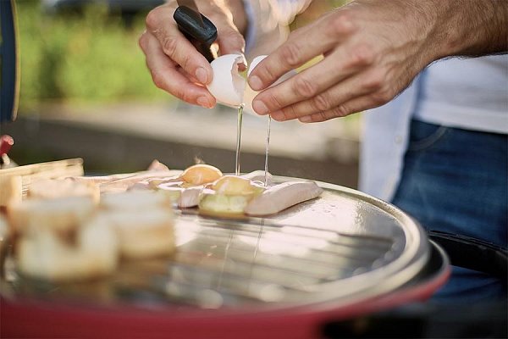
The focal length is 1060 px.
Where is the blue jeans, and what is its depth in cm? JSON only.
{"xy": [458, 195], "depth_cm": 113.0}
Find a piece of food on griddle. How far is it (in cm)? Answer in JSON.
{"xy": [62, 239], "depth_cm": 69.9}
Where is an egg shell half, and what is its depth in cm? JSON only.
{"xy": [228, 80], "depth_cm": 88.8}
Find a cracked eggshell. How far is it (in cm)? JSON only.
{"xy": [253, 92], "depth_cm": 88.7}
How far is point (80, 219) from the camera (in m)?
0.705
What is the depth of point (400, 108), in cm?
117.3
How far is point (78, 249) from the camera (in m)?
0.685
